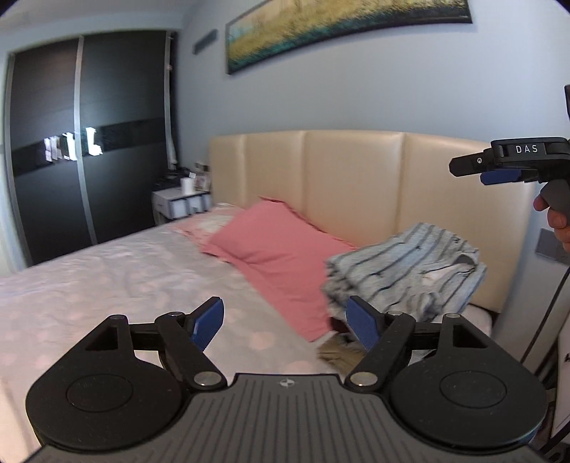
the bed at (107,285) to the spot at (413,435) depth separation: 85 centimetres
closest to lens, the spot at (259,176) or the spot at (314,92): The spot at (314,92)
